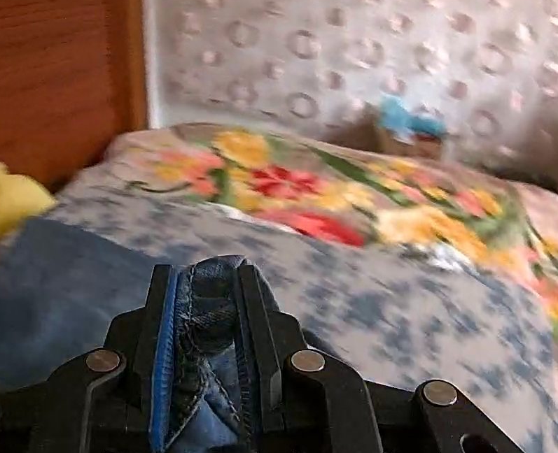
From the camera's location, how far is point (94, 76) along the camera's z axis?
124.7cm

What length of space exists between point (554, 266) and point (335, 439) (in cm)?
131.3

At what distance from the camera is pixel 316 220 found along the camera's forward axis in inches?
48.42

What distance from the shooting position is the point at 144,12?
4.579 ft

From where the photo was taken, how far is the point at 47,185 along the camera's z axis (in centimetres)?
116.8

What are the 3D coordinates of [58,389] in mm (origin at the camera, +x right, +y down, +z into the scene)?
(-39, 32, 71)

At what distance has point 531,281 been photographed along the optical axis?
1.053 metres

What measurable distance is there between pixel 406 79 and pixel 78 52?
1.576 m

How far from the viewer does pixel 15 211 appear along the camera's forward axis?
0.785 meters

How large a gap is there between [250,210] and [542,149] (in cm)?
166.8

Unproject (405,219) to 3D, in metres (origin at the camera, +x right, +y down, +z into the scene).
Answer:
(0.380, -0.014, 1.278)

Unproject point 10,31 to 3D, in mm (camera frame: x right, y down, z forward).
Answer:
(-665, -491, 875)

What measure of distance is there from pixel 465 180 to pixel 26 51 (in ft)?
4.988

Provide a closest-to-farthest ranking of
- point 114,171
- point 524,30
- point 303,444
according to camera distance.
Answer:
point 303,444
point 114,171
point 524,30

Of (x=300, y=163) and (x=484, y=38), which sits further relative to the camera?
(x=484, y=38)

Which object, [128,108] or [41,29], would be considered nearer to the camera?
[41,29]

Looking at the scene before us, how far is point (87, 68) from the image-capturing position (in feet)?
3.939

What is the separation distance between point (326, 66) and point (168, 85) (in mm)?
998

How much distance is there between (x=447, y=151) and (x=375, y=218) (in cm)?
112.6

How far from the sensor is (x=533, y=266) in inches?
43.45

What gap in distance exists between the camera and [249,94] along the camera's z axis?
2380 mm

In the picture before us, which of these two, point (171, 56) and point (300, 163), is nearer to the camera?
point (300, 163)

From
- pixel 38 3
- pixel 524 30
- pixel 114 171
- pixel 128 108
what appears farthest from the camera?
pixel 524 30
